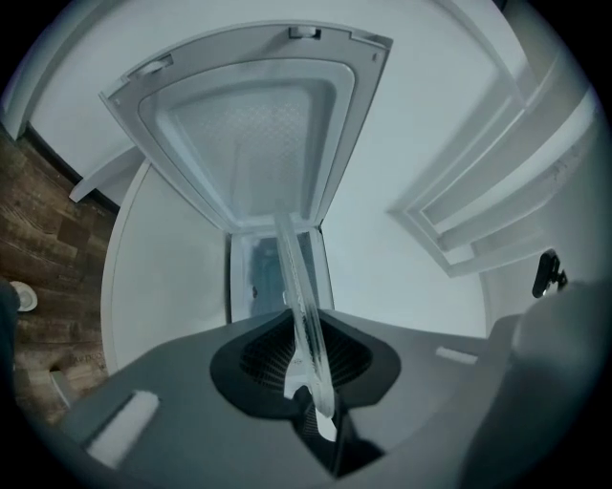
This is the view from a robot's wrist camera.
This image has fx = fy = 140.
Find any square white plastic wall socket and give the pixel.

This photo doesn't show any square white plastic wall socket.

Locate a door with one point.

249,123

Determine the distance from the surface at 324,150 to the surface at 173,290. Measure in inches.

10.7 inches

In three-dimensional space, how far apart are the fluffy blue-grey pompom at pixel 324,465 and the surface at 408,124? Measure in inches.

The camera can't see the fluffy blue-grey pompom from here.

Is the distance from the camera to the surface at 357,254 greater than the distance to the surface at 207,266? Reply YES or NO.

YES

